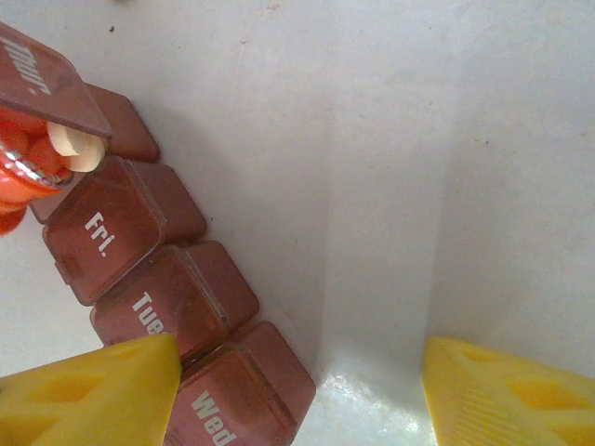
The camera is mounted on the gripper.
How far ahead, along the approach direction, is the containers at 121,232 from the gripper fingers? 1.2 cm or so.
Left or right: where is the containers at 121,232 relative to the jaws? For the containers at 121,232, it's left.
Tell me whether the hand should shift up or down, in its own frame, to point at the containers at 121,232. You'd move up.
